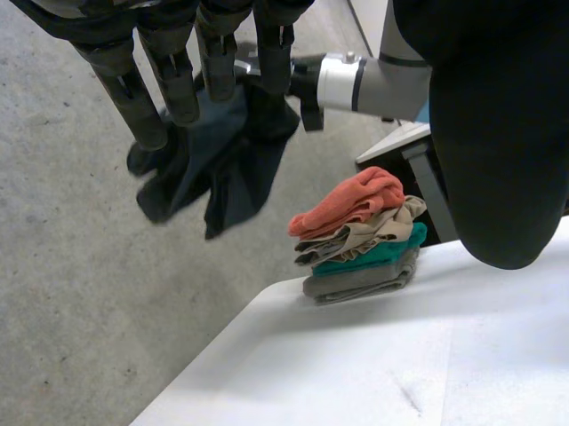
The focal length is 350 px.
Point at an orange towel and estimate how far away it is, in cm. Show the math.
Pixel: (374, 190)
Opposite edges: (289, 226), (398, 181)
Apparent size = √((398 - 289)² + (226 - 181)²) = 118 px
True size ≈ 23.6 cm
Depth = focal length · true size / apparent size = 350 · 23.6 / 118 = 70.0 cm
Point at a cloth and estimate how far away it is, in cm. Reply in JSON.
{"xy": [354, 239], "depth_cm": 62.0}
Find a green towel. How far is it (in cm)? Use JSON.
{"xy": [386, 253], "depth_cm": 60.5}
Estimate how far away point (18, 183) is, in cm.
59.5
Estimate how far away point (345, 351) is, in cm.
52.5
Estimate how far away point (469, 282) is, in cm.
54.5
